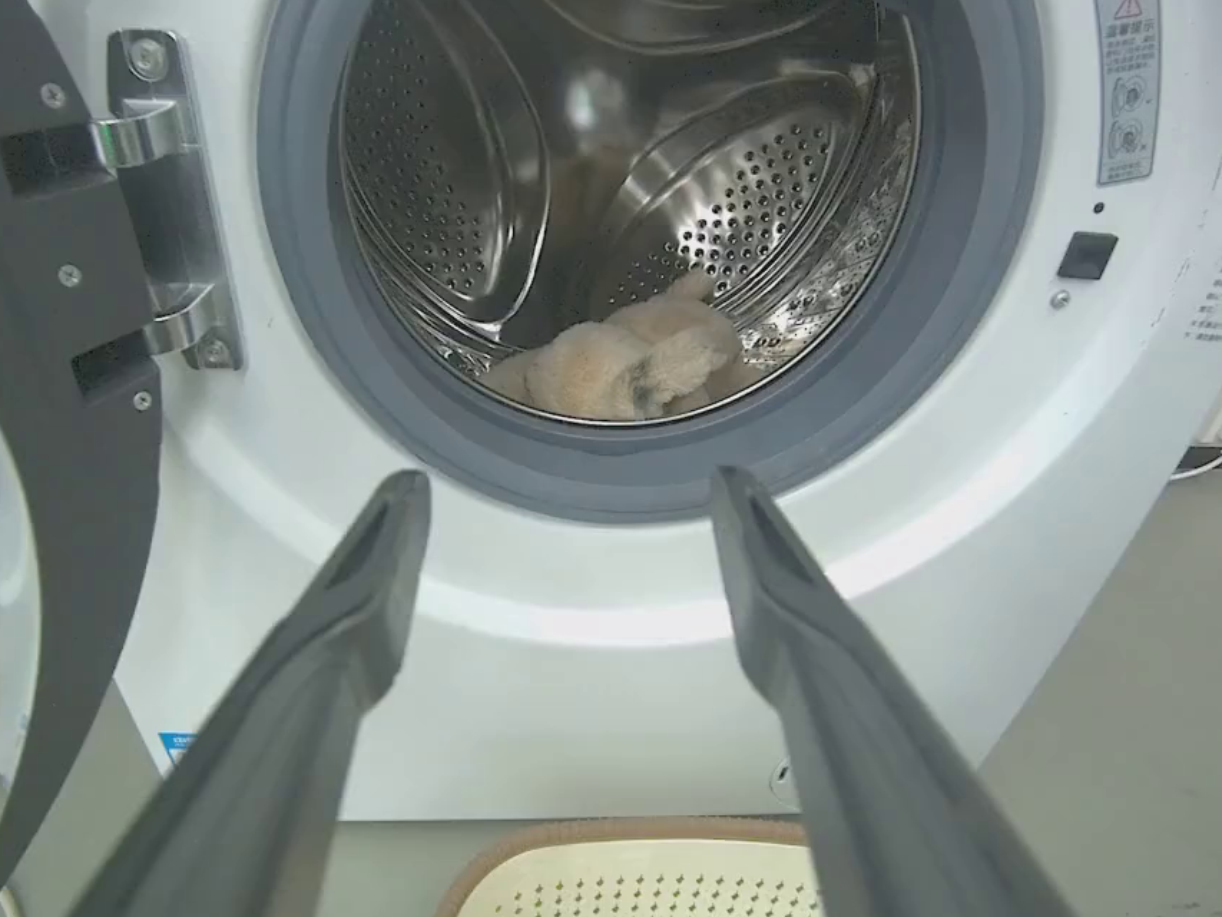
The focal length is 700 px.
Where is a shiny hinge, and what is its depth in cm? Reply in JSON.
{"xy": [171, 192], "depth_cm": 28.4}
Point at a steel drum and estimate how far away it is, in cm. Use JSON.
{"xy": [484, 165], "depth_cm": 63.7}
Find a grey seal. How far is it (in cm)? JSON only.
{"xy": [972, 235], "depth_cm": 31.4}
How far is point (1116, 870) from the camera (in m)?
0.55
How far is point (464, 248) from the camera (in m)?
0.67
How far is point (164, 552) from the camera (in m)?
0.37
